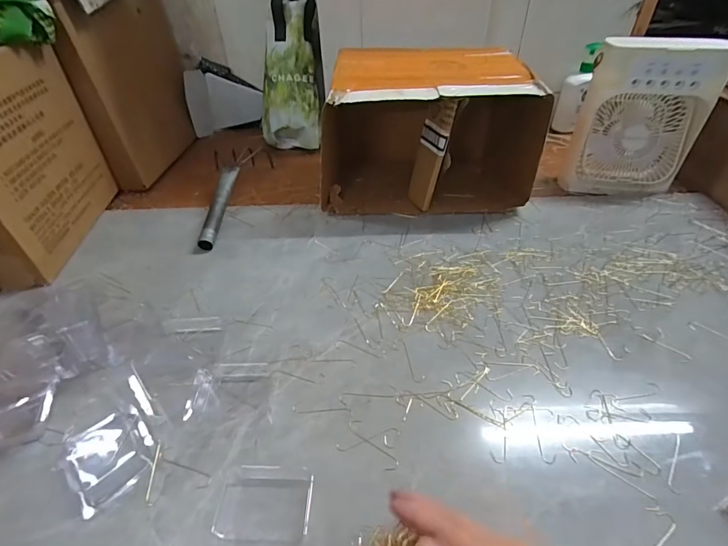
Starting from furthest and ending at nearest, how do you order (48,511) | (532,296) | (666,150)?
(666,150) > (532,296) > (48,511)

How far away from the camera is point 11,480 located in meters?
0.375

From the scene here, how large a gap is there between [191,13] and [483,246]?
853 mm

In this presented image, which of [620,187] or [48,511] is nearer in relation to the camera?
[48,511]

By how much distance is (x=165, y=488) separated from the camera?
368mm

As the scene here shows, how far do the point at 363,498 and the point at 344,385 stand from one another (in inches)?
4.62

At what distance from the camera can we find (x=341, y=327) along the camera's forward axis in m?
0.509

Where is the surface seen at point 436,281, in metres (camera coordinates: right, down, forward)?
(0.104, 0.013, 0.563)

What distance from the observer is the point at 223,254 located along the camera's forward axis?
2.071ft

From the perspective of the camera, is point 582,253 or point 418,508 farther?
point 582,253

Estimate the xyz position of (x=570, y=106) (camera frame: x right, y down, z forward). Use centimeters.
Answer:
(51.4, -41.6, 98.5)

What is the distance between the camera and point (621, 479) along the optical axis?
0.365m

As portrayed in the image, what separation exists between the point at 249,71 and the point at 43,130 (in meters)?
0.509

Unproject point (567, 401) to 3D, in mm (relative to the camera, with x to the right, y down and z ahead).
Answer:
(220, 139, 427)

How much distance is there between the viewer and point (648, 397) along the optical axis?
427mm

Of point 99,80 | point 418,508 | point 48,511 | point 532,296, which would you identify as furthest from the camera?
point 99,80

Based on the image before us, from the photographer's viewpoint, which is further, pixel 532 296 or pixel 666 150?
pixel 666 150

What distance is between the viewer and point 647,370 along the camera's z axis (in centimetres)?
45.7

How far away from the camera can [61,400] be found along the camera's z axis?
0.431 m

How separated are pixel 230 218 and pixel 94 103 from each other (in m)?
0.303

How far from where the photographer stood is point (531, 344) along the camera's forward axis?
0.482 metres

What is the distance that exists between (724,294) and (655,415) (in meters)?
0.269

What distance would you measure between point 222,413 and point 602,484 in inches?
14.91
